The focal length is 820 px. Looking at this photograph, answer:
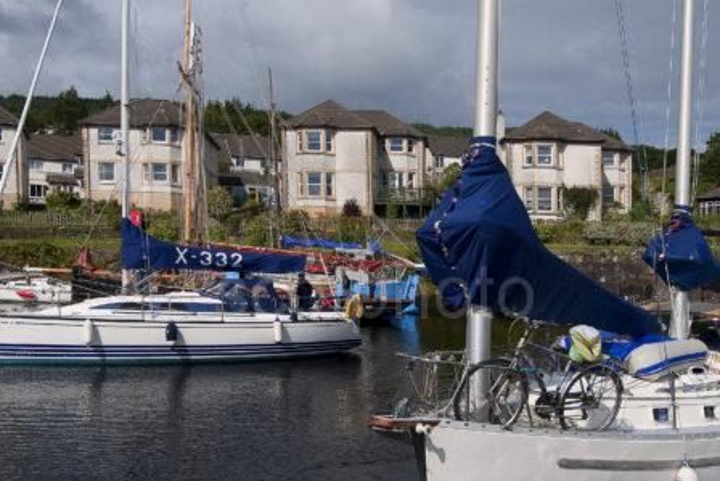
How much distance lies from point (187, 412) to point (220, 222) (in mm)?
35942

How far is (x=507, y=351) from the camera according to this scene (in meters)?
24.7

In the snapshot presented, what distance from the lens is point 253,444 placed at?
657 inches

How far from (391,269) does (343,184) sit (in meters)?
21.0

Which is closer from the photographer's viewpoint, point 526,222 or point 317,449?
point 526,222

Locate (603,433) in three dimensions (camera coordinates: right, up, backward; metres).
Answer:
(3.07, -2.44, -10.13)

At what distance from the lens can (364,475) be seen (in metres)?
14.6

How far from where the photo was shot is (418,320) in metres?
38.2

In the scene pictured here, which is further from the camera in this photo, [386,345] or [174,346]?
[386,345]

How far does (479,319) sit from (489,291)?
480mm

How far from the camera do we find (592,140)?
2378 inches

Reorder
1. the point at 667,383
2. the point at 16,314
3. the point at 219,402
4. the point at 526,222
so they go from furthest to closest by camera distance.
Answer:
the point at 16,314 > the point at 219,402 > the point at 667,383 > the point at 526,222

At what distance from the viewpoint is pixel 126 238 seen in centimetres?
2562

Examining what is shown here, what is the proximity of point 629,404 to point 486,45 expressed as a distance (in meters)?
5.35

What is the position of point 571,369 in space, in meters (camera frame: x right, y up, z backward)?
(3.02, -1.84, -11.52)

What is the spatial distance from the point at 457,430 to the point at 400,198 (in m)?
53.9

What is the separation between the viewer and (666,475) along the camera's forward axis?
10.7m

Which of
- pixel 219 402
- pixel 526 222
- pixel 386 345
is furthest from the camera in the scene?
pixel 386 345

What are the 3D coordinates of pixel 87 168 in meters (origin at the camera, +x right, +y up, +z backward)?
(-20.01, 5.23, -61.16)

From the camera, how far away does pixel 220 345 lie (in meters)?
25.5

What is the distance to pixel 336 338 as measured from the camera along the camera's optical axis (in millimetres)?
27323

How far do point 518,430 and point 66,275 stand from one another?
3532 cm
